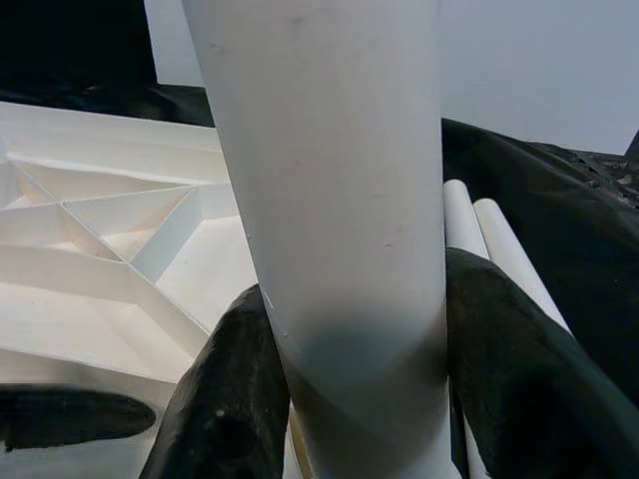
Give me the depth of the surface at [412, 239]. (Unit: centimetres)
6.3 cm, roughly.
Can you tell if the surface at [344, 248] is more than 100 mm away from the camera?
No
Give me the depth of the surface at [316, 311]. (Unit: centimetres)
6.5 cm.
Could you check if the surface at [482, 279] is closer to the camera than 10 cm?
Yes
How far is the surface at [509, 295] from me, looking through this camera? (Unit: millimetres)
Somewhere near 66 mm.
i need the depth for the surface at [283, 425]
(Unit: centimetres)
It's about 7.0 cm away.
